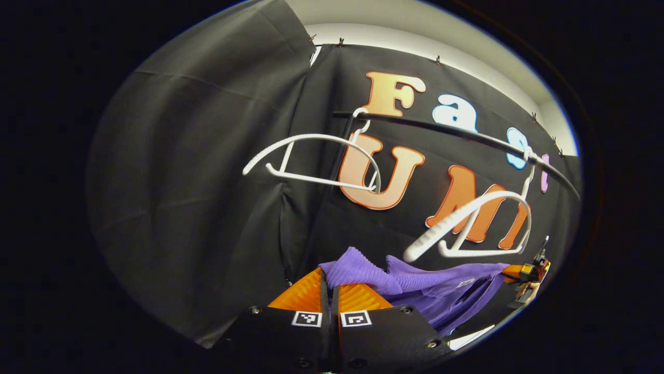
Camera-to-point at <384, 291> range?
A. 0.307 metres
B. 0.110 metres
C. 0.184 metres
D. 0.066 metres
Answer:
B
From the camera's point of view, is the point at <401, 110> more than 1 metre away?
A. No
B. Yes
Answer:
A
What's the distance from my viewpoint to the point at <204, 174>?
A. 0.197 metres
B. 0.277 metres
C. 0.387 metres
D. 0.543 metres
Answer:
C
